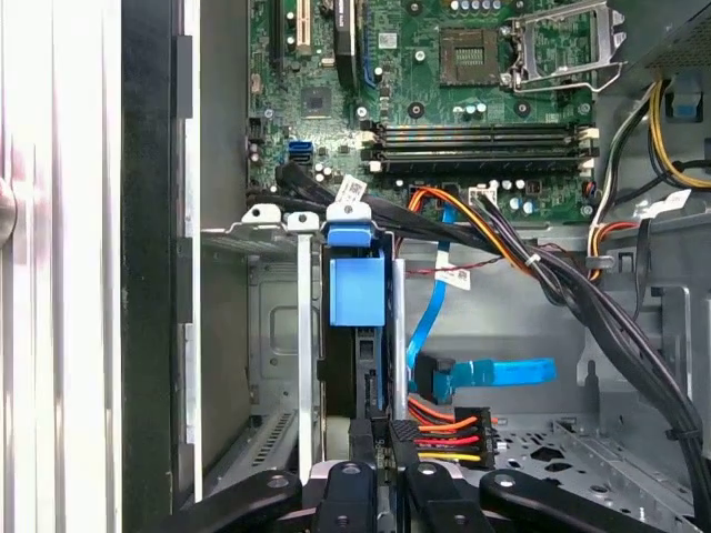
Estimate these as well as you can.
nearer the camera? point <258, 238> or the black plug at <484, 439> black plug at <484, 439>
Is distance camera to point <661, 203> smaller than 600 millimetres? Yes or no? yes
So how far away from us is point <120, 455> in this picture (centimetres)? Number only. 15.7
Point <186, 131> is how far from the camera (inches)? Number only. 6.5
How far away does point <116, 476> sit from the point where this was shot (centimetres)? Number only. 34.0
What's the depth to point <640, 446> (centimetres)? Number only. 26.6
